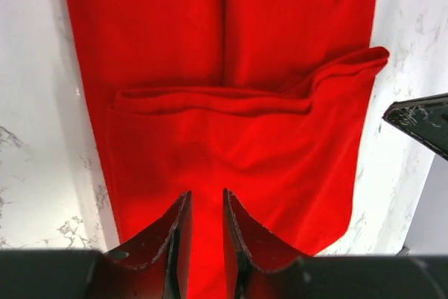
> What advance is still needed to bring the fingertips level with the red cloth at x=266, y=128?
6.0 centimeters
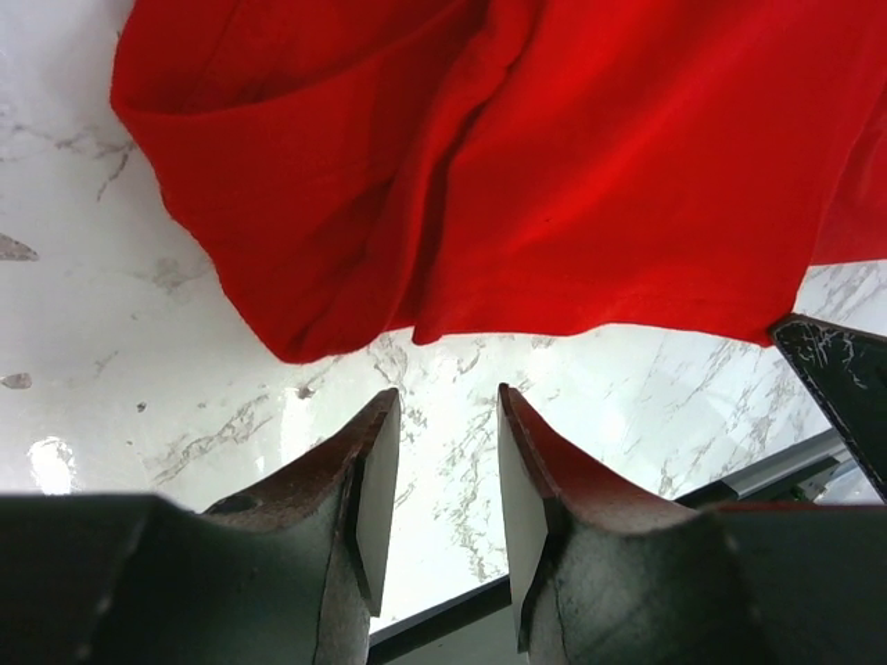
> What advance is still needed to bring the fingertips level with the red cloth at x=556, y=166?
4.6 centimeters
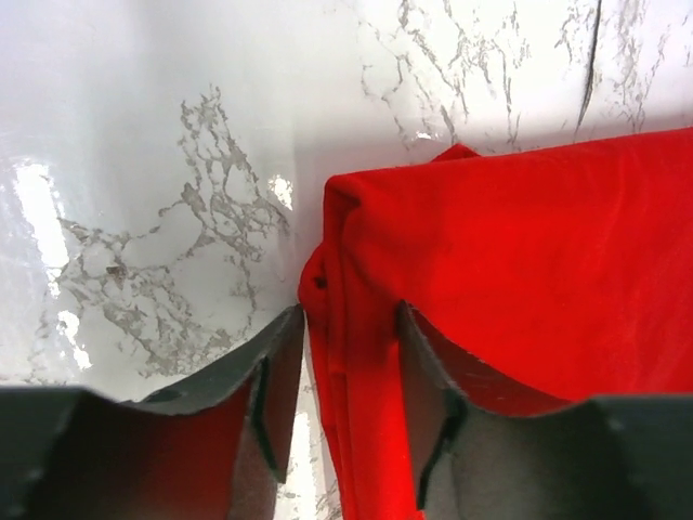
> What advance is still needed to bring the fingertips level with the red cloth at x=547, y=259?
3.0 centimeters
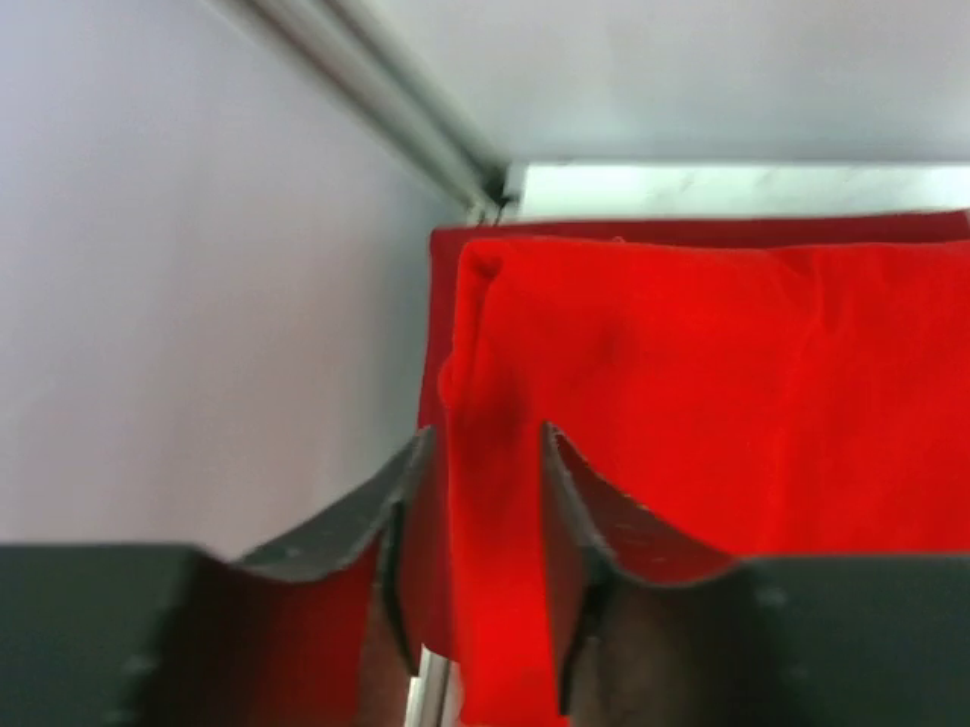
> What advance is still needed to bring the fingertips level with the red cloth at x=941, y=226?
10.8 centimeters
